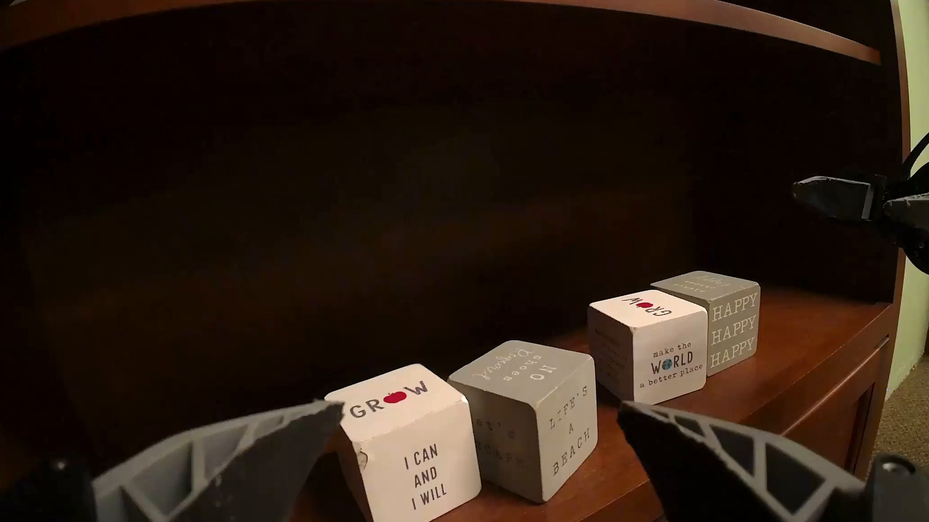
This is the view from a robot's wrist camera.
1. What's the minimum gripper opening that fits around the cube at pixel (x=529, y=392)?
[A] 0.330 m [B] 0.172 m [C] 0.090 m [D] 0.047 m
C
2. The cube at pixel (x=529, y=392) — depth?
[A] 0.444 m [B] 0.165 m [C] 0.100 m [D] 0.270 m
D
